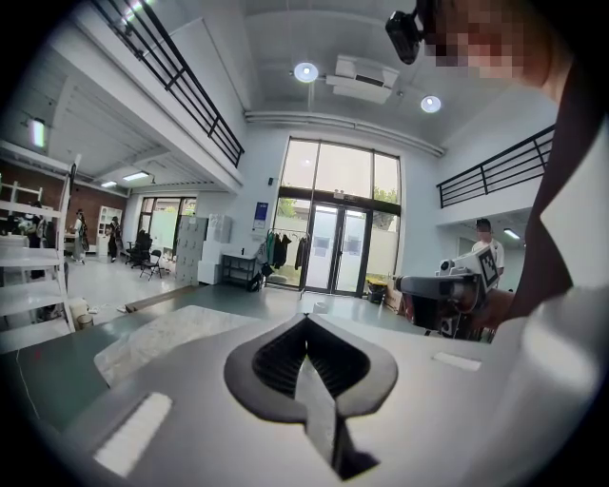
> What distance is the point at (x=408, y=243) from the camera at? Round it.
330 centimeters
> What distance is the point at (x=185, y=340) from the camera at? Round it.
40 centimeters
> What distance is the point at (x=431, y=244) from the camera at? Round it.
325 centimeters
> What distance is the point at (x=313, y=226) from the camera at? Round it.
374 centimeters
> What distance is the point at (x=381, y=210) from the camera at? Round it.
360 centimeters
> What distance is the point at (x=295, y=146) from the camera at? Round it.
385 centimeters
